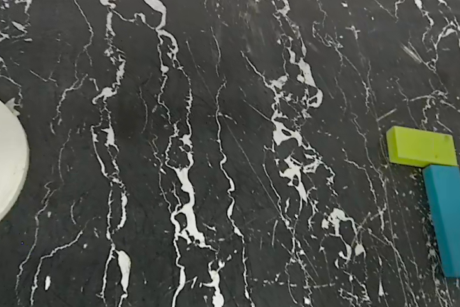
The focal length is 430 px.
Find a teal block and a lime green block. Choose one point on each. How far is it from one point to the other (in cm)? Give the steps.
Teal block: pixel (445, 185), depth ≈ 37.7 cm
Lime green block: pixel (415, 148), depth ≈ 39.1 cm
Gap in the image plane ≈ 3.6 cm
Depth gap = 39.1 - 37.7 = 1.4 cm
Distance = √(gap in the image plane² + depth gap²) = √(3.6² + 1.4²) = 3.9 cm
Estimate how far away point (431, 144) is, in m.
0.40
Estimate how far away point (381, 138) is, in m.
0.41
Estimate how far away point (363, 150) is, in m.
0.40
